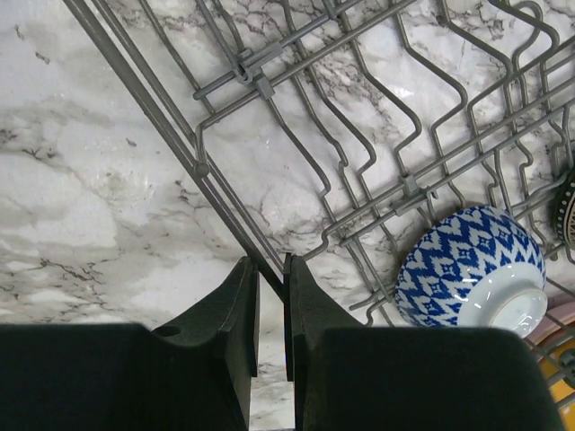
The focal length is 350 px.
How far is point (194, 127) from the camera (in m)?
0.20
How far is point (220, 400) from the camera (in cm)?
6.4
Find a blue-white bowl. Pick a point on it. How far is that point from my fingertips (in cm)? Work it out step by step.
Where the fingertips would meet: pixel (274, 264), depth ~ 14.9 cm
Blue-white bowl: pixel (473, 273), depth ~ 22.7 cm
Ahead = object depth - fingertip depth = 22.7 - 14.9 = 7.8 cm
Right of the fingertips ~ 12.6 cm
Down from the fingertips ~ 1.6 cm
Total distance = sqrt(ahead**2 + right**2 + down**2) = sqrt(7.8**2 + 12.6**2 + 1.6**2) = 14.9 cm
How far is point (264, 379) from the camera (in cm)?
29.1
